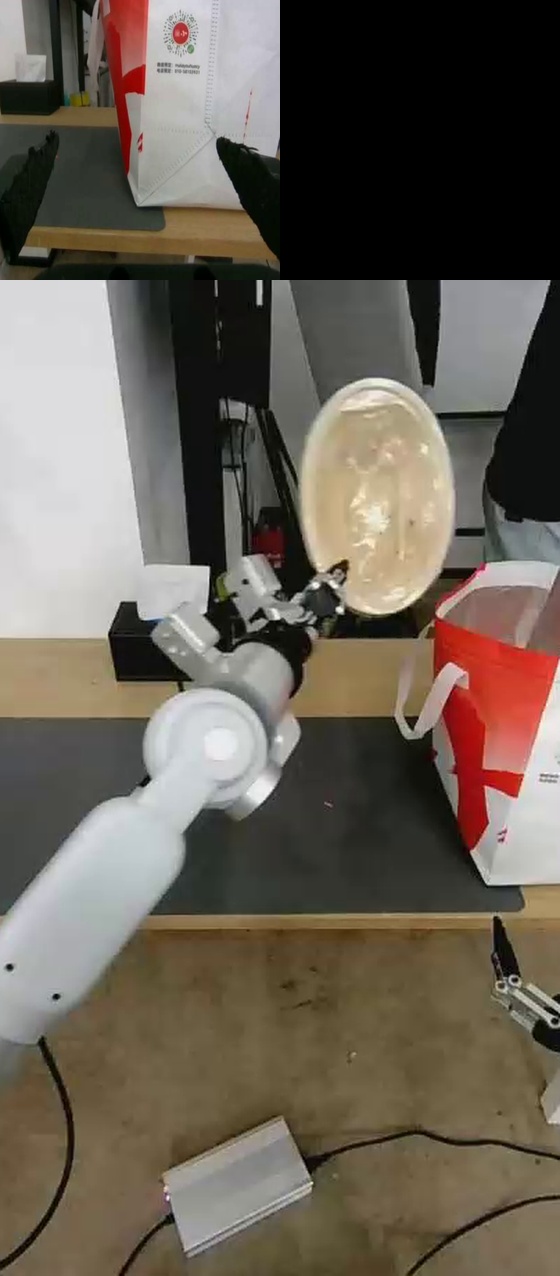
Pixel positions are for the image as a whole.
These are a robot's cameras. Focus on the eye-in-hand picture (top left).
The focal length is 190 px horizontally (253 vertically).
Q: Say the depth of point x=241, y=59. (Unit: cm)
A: That's 26.2 cm.
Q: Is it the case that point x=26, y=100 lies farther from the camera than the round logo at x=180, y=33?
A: yes
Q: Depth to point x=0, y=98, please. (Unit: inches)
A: 26.6 in, roughly.
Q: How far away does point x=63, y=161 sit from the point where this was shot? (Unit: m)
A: It's roughly 0.423 m from the lens.
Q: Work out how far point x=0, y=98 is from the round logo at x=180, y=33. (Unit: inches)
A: The distance is about 28.6 in.
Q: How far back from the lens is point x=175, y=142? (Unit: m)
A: Around 0.278 m.
